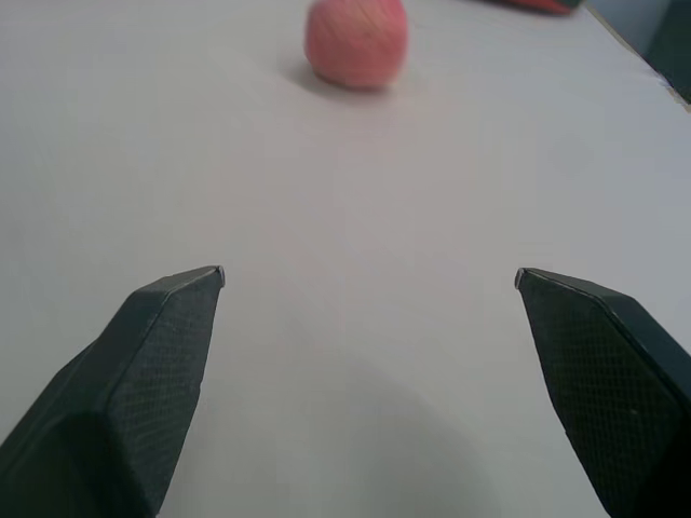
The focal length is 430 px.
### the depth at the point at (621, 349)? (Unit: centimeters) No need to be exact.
6

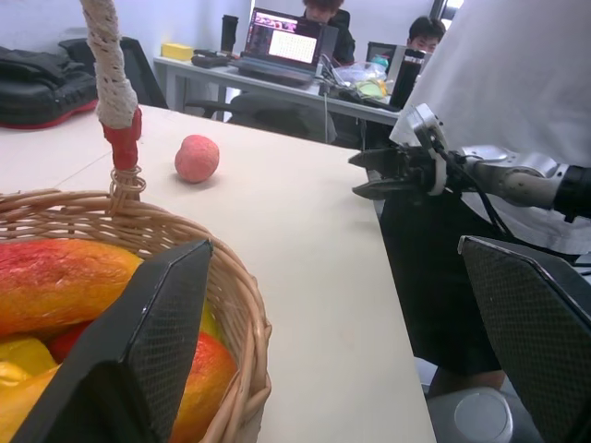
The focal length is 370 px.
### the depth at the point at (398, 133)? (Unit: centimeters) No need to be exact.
61

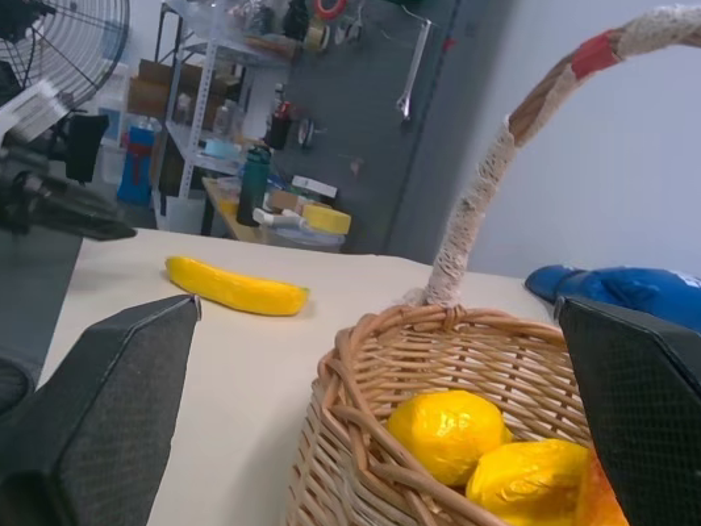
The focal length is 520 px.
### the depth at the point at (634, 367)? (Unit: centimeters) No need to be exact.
8

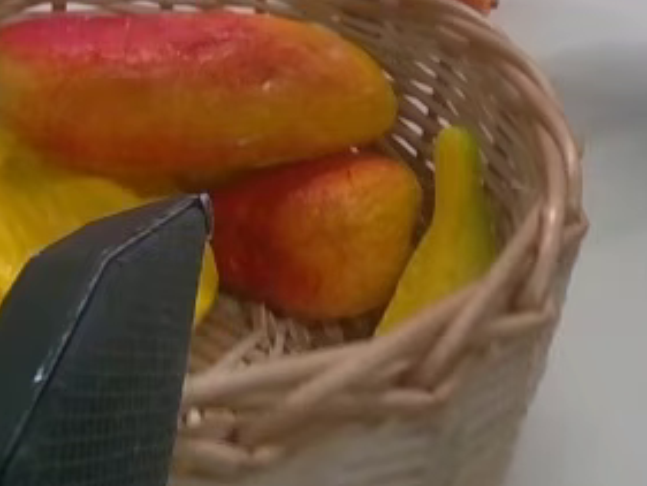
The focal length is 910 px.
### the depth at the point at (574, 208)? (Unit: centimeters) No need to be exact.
19

